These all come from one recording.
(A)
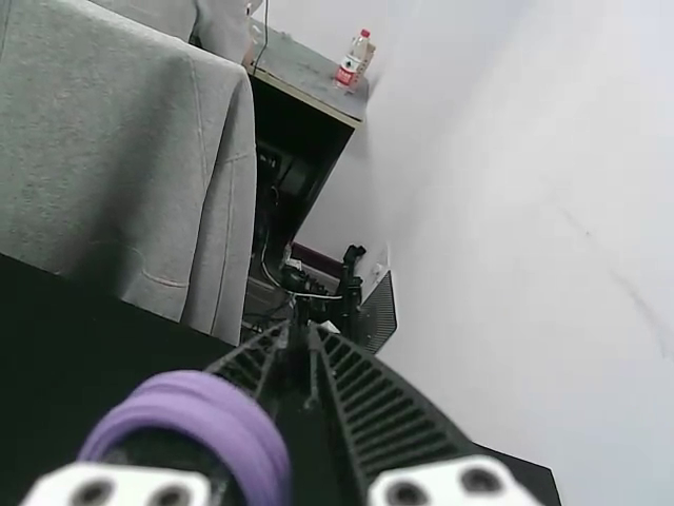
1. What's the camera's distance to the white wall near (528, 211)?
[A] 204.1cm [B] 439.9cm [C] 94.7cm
[C] 94.7cm
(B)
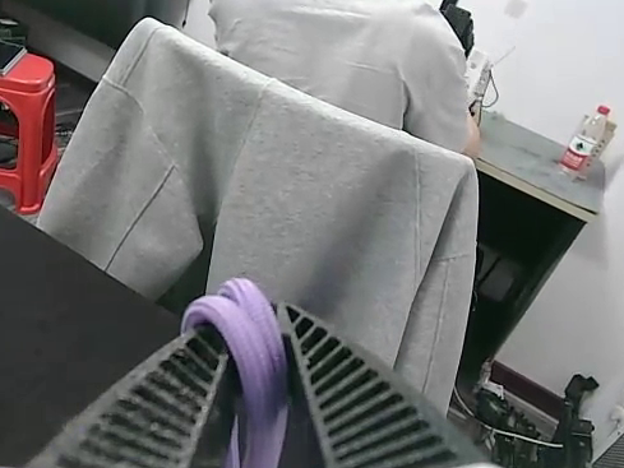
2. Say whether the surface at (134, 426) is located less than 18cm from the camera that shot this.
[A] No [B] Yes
[B] Yes
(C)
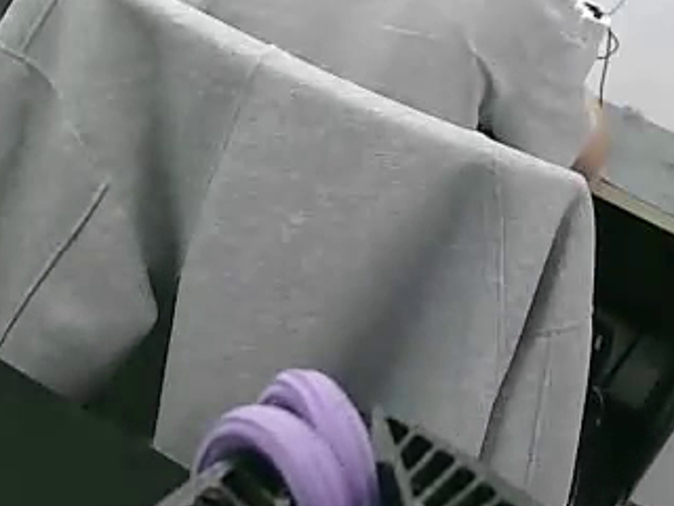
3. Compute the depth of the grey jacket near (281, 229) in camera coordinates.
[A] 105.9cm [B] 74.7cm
[B] 74.7cm
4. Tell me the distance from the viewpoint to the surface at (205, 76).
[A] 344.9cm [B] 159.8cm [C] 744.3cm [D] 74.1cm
[D] 74.1cm
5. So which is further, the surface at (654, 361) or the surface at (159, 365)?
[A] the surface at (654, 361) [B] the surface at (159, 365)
[A] the surface at (654, 361)
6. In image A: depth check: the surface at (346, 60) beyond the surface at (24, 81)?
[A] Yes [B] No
[A] Yes
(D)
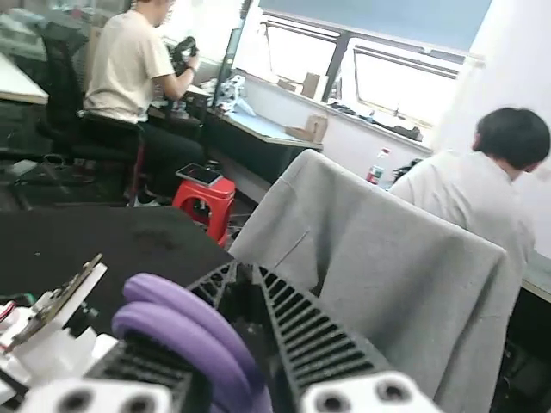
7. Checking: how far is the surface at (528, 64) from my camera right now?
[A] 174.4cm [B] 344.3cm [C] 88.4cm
[A] 174.4cm
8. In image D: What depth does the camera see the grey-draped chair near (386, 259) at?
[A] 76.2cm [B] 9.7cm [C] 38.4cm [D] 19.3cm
[A] 76.2cm
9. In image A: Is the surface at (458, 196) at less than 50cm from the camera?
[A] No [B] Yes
[A] No
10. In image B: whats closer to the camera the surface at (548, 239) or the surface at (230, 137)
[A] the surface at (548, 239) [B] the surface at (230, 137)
[B] the surface at (230, 137)
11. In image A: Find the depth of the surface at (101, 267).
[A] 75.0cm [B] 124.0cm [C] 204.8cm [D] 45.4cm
[A] 75.0cm
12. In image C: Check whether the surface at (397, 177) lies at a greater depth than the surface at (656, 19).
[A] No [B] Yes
[A] No
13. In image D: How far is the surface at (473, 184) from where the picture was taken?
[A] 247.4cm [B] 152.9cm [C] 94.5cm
[C] 94.5cm
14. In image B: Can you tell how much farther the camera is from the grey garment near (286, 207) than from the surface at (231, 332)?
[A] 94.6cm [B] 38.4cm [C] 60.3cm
[C] 60.3cm
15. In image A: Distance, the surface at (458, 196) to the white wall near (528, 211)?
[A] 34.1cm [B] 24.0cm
[A] 34.1cm
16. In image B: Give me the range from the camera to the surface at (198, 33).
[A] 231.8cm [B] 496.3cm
[A] 231.8cm
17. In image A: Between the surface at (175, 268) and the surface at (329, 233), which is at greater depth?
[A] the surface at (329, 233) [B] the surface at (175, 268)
[A] the surface at (329, 233)
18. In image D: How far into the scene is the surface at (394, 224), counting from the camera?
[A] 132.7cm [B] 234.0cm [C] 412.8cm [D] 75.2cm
[D] 75.2cm
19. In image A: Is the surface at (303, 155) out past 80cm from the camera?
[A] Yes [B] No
[A] Yes
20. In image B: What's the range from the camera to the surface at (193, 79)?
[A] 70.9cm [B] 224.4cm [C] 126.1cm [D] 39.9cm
[A] 70.9cm
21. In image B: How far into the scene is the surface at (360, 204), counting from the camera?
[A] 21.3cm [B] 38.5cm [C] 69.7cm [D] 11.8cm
[C] 69.7cm
